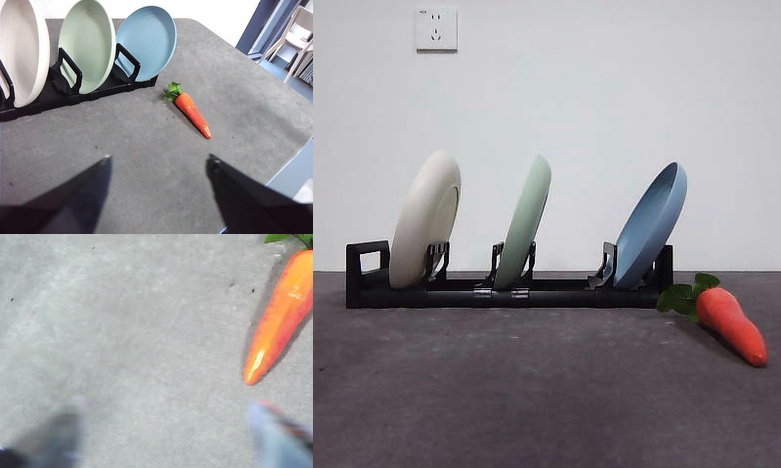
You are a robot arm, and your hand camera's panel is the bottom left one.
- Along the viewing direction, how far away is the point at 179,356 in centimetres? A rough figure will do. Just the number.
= 40
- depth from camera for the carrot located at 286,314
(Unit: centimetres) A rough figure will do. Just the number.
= 36
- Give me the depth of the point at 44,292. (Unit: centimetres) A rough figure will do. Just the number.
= 49
